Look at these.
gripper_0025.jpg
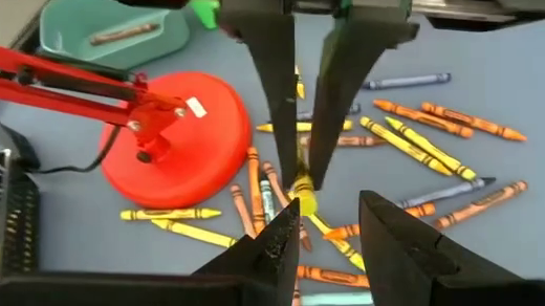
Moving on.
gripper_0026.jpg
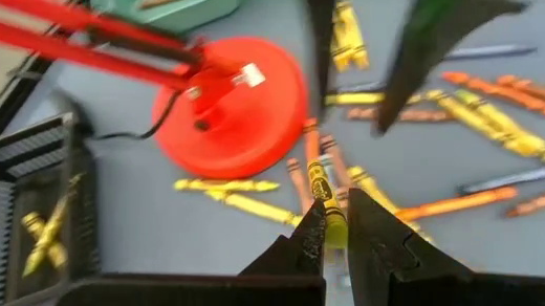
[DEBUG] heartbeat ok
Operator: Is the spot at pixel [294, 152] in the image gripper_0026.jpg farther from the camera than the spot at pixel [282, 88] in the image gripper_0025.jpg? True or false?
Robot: true
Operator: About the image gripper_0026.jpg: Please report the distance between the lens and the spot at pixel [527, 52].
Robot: 11.3 inches
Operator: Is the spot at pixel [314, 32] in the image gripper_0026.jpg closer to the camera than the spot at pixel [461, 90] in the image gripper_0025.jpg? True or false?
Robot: true
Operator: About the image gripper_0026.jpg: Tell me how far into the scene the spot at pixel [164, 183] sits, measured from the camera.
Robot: 12.5 inches
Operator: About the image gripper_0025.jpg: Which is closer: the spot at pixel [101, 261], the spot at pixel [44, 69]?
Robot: the spot at pixel [44, 69]
